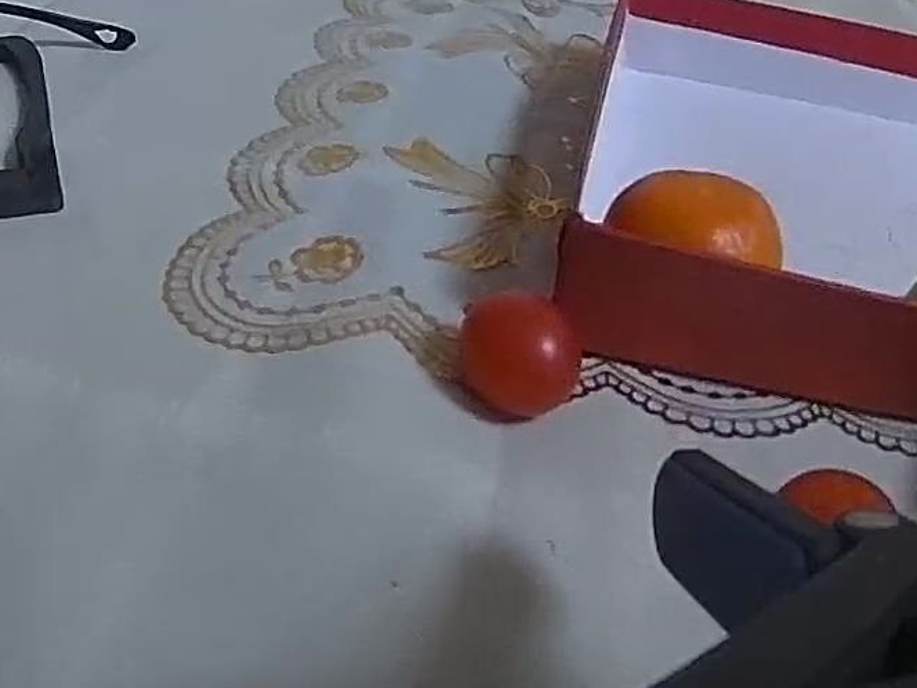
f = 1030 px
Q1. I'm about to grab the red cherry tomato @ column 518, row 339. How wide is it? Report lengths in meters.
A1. ~0.026 m

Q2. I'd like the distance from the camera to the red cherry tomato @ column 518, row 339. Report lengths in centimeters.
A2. ~21.2 cm

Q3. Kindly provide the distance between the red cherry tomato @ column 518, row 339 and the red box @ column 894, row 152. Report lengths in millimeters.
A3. ~211 mm

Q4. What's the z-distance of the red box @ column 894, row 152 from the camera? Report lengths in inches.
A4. ~13.1 in

